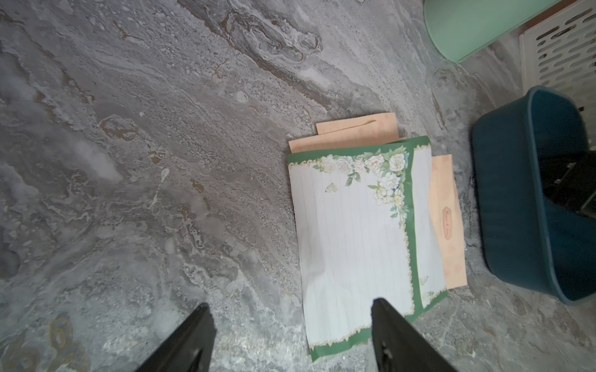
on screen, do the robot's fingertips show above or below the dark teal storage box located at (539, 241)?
below
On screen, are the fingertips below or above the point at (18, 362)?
above
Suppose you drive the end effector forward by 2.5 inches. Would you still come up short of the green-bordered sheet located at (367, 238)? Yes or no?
yes
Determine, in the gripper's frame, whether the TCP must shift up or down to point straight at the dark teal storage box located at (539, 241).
down
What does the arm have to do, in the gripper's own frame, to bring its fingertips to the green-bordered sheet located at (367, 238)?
right by 2.7 inches, down by 1.5 inches, forward by 3.6 inches
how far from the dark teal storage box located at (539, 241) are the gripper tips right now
11.5 inches
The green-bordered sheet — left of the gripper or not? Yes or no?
no
